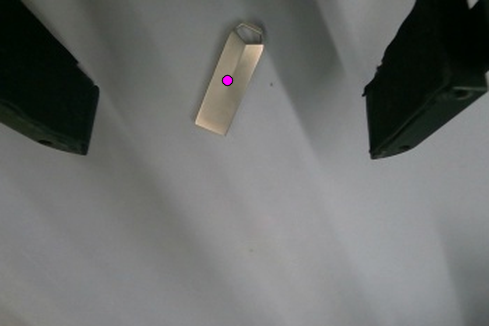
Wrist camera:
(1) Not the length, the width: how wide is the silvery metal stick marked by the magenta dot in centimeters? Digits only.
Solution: 1.2
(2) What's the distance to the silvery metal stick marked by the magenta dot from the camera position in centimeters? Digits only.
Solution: 10.5
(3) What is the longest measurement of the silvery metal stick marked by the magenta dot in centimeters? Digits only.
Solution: 3.8
